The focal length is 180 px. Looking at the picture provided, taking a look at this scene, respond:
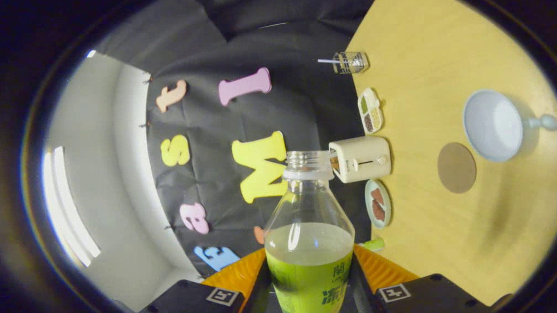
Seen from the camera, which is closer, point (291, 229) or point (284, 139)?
point (291, 229)

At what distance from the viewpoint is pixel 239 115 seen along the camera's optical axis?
2.797ft

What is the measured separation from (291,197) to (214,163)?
35.33 inches

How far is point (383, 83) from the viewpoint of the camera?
449 mm

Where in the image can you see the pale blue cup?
(494, 125)

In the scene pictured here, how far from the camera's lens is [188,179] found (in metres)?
0.98

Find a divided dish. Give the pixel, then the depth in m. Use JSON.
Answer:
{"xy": [370, 110], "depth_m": 0.551}

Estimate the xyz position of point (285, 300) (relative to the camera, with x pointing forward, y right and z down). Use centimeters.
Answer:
(9.2, -0.1, 12.7)

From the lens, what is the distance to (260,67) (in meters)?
0.78

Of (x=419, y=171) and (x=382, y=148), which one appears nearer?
(x=419, y=171)

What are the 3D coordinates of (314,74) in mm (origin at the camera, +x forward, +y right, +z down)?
(730, 147, -442)

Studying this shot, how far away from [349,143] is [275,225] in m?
0.45

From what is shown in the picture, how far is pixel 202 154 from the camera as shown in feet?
3.08

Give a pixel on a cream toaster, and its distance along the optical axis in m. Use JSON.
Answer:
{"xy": [360, 159], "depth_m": 0.481}

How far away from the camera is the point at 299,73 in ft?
2.44

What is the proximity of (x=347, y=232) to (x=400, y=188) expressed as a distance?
525 millimetres

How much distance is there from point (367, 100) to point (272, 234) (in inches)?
24.61

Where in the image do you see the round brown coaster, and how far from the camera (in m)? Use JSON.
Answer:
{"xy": [456, 168], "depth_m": 0.211}

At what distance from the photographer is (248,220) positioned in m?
0.92

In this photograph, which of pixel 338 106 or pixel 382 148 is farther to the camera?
pixel 338 106

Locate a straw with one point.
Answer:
(326, 61)

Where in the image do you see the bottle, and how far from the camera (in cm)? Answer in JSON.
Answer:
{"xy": [309, 257], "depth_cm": 8.5}

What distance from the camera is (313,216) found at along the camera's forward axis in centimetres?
9.7
